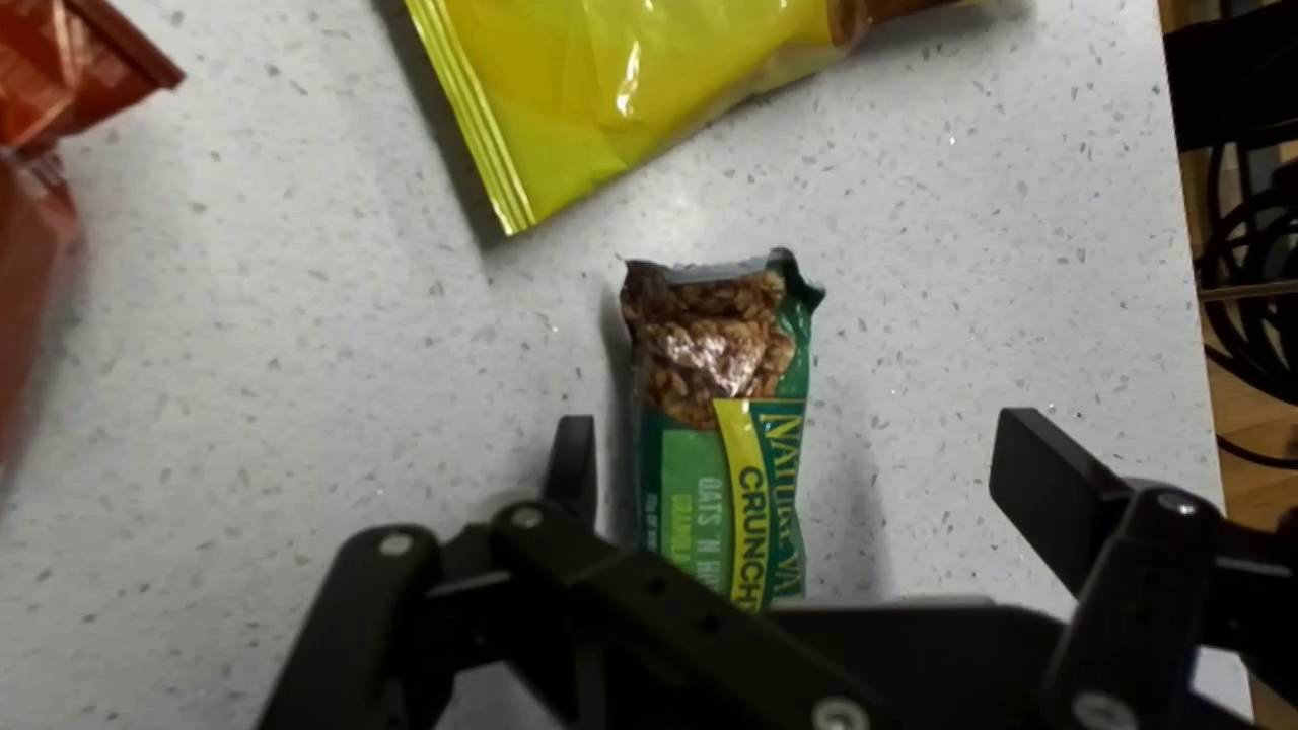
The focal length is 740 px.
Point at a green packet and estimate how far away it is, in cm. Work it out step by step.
Position in the image: (718, 317)
Edges: (634, 441), (804, 427)
Apparent size = sqrt((804 - 634)**2 + (441 - 427)**2) = 171 px
True size ~ 4.1 cm
Distance from the camera = focal length * true size / apparent size = 740 * 4.1 / 171 = 17.7 cm
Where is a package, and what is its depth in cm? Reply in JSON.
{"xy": [83, 67], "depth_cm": 11.4}
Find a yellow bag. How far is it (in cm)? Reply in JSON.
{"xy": [583, 79], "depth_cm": 16.0}
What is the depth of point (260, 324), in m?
0.167
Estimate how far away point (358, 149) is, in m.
0.171
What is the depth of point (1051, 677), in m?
0.075
